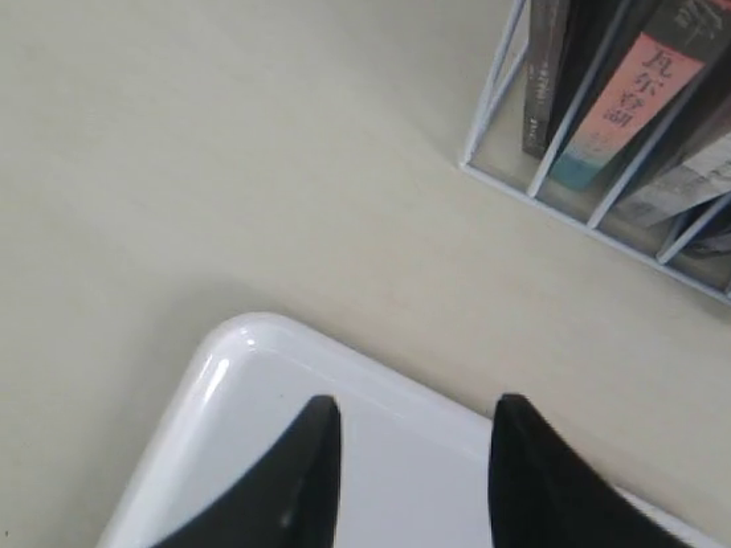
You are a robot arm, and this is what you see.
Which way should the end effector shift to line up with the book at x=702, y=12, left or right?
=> Right, no doubt.
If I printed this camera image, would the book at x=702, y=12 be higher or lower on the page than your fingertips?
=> The book at x=702, y=12 is higher in the camera image.
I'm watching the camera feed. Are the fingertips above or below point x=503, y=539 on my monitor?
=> The fingertips appear above point x=503, y=539 in the photo.
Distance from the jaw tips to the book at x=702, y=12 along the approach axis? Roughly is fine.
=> I'd say 0.05 metres.
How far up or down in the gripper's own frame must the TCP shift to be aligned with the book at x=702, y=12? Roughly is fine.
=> Move 0.07 metres up.
